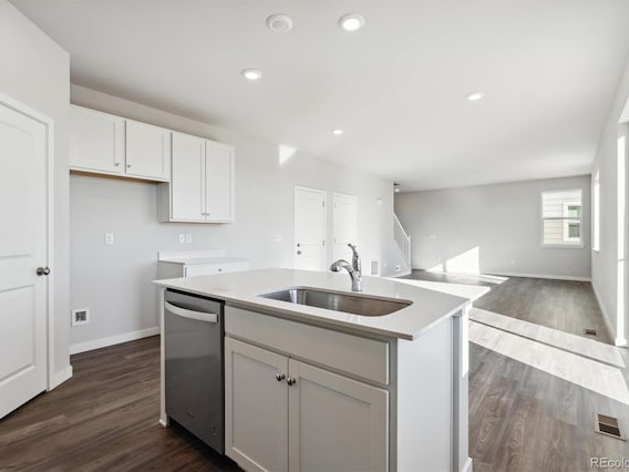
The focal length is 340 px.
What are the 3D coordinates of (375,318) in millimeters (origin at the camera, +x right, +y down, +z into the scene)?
(215, 291, 1197)

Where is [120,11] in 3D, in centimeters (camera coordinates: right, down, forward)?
(-127, -147, 219)

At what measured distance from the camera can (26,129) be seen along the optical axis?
7.47 ft

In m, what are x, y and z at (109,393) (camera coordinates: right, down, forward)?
(-1.49, 1.15, 2.42)

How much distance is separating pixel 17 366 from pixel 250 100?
300 centimetres

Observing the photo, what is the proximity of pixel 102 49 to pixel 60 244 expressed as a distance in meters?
1.56

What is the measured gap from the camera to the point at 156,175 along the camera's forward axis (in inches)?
140

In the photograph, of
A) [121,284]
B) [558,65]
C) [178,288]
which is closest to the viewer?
[178,288]

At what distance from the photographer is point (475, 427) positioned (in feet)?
6.73

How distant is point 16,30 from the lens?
86.4 inches

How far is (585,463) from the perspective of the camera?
1.73 m

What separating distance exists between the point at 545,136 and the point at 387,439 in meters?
5.42

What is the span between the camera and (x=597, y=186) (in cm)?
634

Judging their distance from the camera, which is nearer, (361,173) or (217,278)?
(217,278)

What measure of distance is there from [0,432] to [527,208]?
408 inches

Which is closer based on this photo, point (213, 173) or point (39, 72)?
point (39, 72)

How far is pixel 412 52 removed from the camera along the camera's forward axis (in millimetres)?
2673

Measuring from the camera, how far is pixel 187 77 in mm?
3066

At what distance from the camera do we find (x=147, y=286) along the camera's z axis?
3.77 meters

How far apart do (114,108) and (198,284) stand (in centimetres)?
265

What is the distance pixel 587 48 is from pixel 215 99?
328cm

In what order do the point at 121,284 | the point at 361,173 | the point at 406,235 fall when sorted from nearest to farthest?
1. the point at 121,284
2. the point at 361,173
3. the point at 406,235

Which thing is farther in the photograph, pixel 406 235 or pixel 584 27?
pixel 406 235
